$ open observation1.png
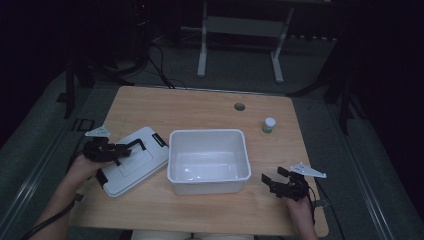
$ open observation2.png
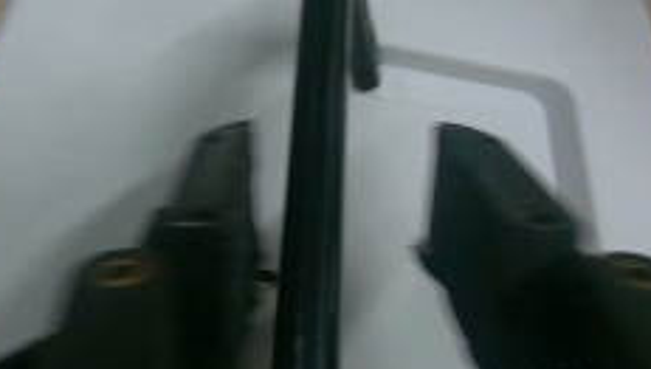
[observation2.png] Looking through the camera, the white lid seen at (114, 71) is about 13.1 centimetres away.
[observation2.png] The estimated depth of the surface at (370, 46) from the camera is 13.7 centimetres.
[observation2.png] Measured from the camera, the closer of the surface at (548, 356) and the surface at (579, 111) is the surface at (548, 356).
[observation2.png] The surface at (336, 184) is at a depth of 8.8 centimetres.
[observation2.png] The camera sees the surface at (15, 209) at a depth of 11.4 centimetres.
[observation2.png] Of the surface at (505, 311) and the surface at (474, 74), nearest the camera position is the surface at (505, 311).
